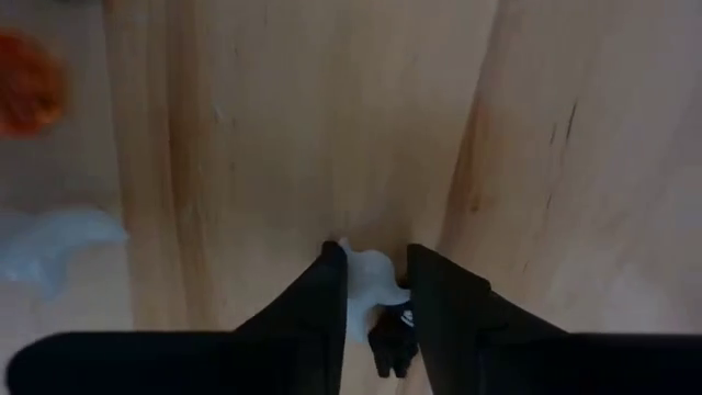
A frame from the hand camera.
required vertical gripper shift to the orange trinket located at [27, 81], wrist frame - up 5.3 centimetres
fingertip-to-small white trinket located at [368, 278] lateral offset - left 0.6 centimetres
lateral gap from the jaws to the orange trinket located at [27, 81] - left 8.3 centimetres
